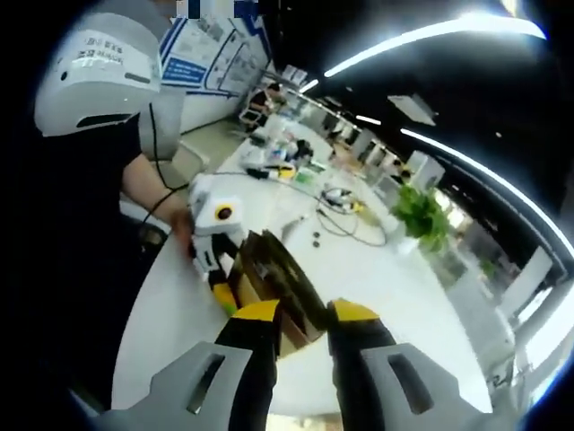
<question>How far into the scene is pixel column 344, row 244, counting from the camera, in meters?</question>
<answer>The z-distance from the camera to pixel column 344, row 244 is 0.635 m.</answer>
<question>Is pixel column 434, row 343 nearer the camera than pixel column 241, row 68, or is it the reverse?</question>
<answer>Between pixel column 434, row 343 and pixel column 241, row 68, the one that comes first in depth is pixel column 434, row 343.</answer>
<question>How far back is pixel column 316, row 190 relative to pixel column 253, row 224, as seen by the camera, in meters?</question>
<answer>The depth of pixel column 316, row 190 minus the depth of pixel column 253, row 224 comes out to 0.421 m.</answer>
<question>How far apart are pixel column 253, row 224 and pixel column 164, row 88 in real space, point to point, in meters?</question>
<answer>Pixel column 253, row 224 and pixel column 164, row 88 sit about 1.035 m from each other.</answer>
<question>From the camera, how far is pixel column 164, row 88, in meters?</question>
<answer>From the lens, pixel column 164, row 88 is about 0.694 m away.</answer>
<question>Looking at this photo, what's the depth of pixel column 260, row 185, in meters?</question>
<answer>The estimated depth of pixel column 260, row 185 from the camera is 0.665 m.</answer>
<question>What is the Euclidean distance between pixel column 344, row 244 and pixel column 316, row 190, in meters?</question>
<answer>The distance from pixel column 344, row 244 to pixel column 316, row 190 is 0.347 m.</answer>
